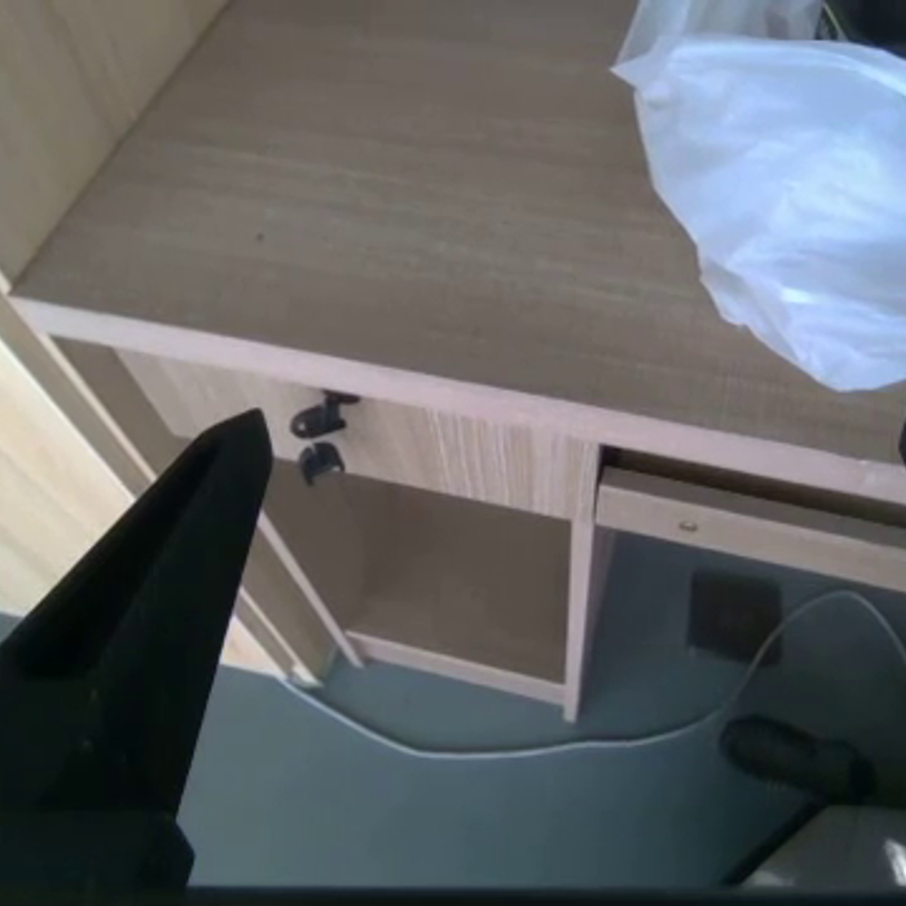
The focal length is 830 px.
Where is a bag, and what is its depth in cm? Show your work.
Position in the image: (866, 172)
Endpoints: (879, 51), (879, 386)
Span in the image = 386 - 51 = 335 px
Actual span ≈ 13.1 cm
Depth = focal length * actual span / span in the image = 830 * 13.1 / 335 = 32.5 cm
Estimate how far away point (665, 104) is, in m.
0.378
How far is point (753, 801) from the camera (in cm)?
95.4
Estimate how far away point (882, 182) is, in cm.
33.0
